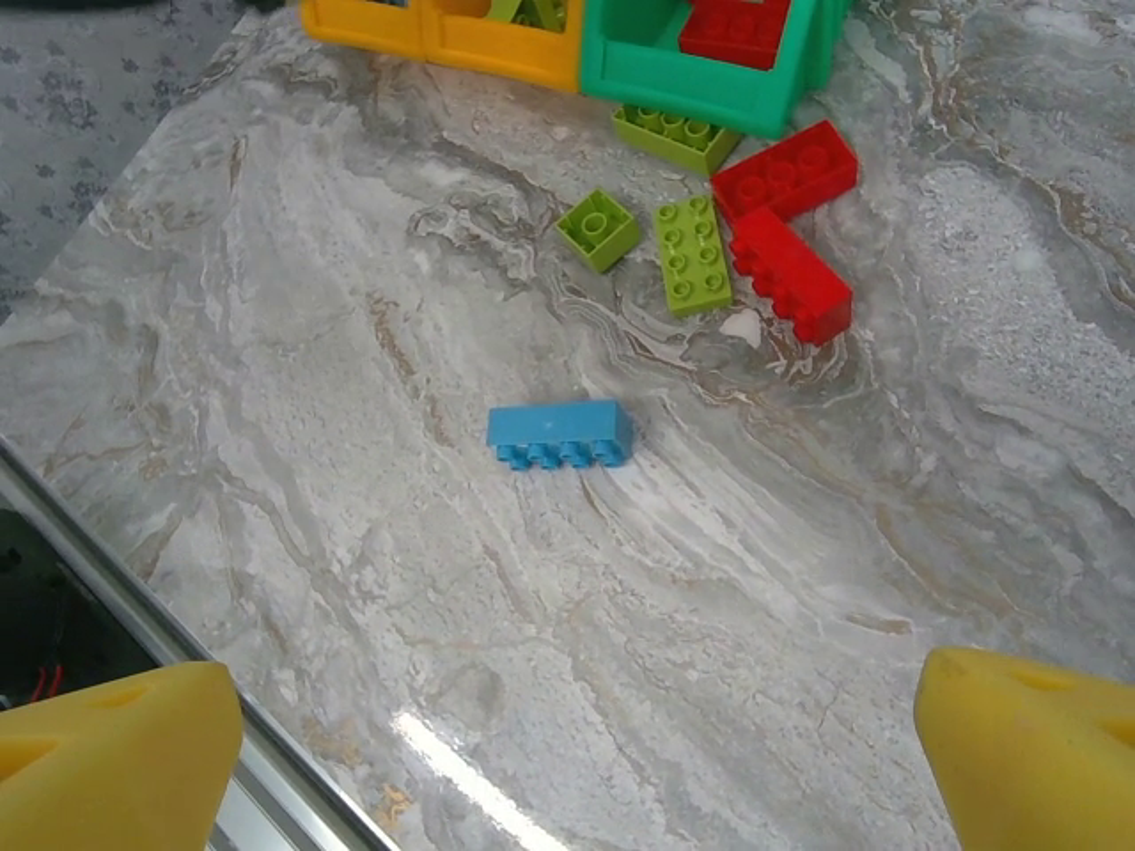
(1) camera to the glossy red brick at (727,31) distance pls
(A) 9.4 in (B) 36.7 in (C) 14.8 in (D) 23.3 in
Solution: C
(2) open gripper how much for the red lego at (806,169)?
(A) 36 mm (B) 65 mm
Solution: A
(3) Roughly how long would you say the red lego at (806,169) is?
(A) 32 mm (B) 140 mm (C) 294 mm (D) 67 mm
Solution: D
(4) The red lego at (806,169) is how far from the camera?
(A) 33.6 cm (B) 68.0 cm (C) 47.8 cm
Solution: A
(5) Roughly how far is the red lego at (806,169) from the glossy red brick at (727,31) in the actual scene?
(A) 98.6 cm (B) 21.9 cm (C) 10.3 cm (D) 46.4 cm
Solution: C
